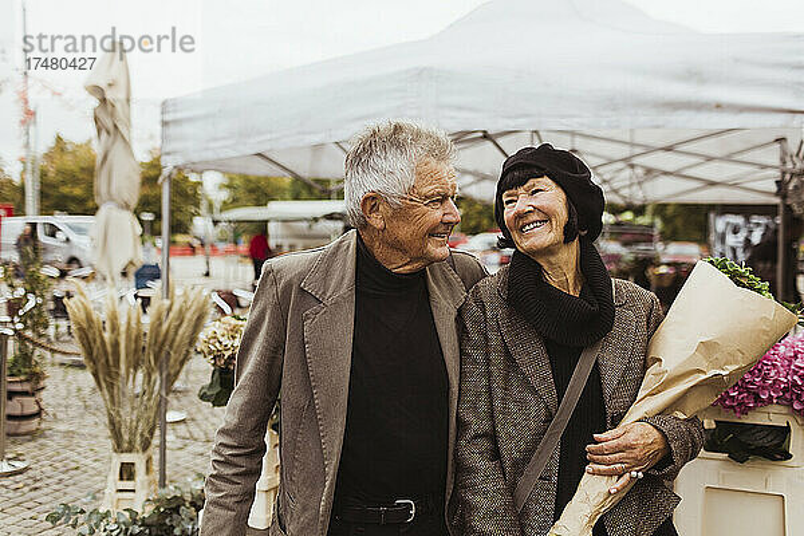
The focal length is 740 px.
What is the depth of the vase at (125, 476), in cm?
397.7
